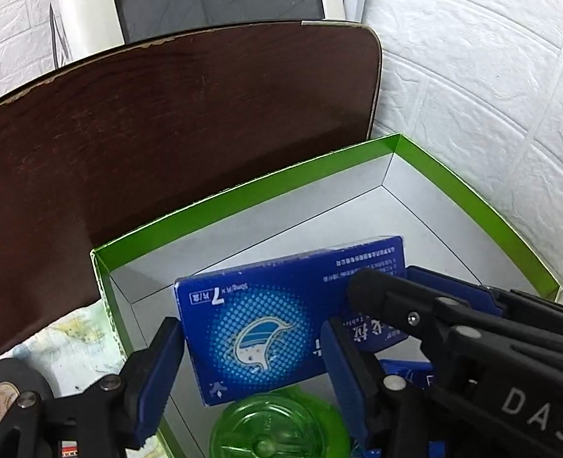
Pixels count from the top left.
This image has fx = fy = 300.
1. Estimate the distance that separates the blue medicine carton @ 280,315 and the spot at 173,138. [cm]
About 10.9cm.
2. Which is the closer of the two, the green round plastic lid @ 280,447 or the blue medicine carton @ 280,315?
The closer one is the green round plastic lid.
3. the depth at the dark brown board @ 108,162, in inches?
Its depth is about 5.3in.
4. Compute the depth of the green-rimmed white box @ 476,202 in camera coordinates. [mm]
It's 218mm away.
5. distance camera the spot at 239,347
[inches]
It's 4.1in away.
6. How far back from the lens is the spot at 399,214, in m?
It's roughly 0.286m from the lens.
